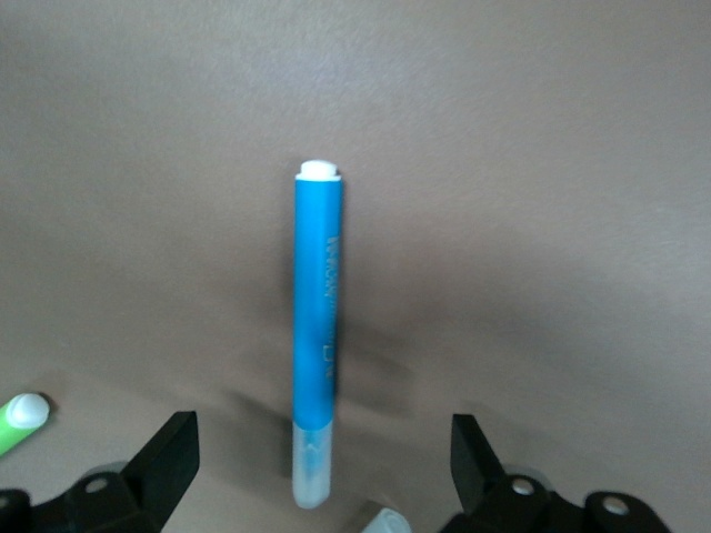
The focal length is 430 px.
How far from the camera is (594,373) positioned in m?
0.158

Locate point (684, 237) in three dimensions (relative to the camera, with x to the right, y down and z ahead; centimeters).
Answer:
(11.2, -1.1, 14.6)

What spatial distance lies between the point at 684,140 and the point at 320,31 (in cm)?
12.5

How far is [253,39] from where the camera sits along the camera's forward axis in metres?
0.142

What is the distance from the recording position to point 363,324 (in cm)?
16.0

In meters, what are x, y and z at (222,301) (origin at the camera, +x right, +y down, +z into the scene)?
(-0.051, 0.013, 0.162)

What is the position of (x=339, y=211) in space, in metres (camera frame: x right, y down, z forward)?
(-0.006, -0.019, 0.147)

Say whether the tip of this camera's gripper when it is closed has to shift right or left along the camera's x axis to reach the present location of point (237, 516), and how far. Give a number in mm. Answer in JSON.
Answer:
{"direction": "left", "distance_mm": 41}

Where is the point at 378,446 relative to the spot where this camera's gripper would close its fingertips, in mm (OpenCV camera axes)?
(19, 11, 6)

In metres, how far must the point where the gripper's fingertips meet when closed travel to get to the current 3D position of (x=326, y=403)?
0.010

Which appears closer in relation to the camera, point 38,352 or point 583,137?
point 583,137

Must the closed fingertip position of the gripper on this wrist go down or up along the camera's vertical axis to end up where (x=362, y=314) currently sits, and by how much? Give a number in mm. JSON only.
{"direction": "up", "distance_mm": 43}

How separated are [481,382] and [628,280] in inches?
2.49

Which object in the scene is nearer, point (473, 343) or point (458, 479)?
point (458, 479)

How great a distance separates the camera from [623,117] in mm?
139

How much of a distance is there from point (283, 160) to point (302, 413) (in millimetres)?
93

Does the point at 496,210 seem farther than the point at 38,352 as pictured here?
No

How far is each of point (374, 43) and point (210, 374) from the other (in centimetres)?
13.5

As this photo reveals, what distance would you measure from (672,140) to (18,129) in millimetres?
226

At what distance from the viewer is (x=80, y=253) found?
0.162 m

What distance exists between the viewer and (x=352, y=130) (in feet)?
0.479

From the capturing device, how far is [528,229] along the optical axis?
149 millimetres

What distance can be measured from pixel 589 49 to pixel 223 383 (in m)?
0.175

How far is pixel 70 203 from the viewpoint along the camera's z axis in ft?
0.518

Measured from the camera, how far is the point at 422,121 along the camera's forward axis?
144mm
